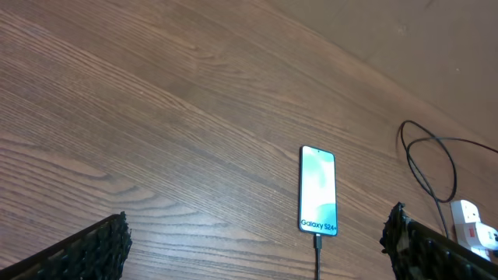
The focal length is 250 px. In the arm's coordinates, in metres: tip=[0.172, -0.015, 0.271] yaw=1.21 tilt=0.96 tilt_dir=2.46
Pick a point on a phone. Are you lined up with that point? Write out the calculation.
Phone: at (317, 170)
Going straight down, the gripper lands at: (160, 247)
Offset right in the picture ≈ 0.257 m
Offset up in the picture ≈ 0.139 m
Picture right, in the arm's axes = (cos(yaw), sin(yaw)) = (cos(1.21), sin(1.21)) = (0.353, 0.936)
Picture up, in the arm's axes = (-sin(yaw), cos(yaw)) = (-0.936, 0.353)
Move = offset right * picture right + offset up * picture up = 0.257 * (0.353, 0.936) + 0.139 * (-0.936, 0.353) = (-0.039, 0.290) m
Target = tip + move = (0.172, -0.015) + (-0.039, 0.290) = (0.133, 0.275) m
Length of the move = sqrt((-0.039)^2 + 0.290^2) = 0.293 m
Lined up (within 0.02 m)? 0.293 >= 0.02, so no
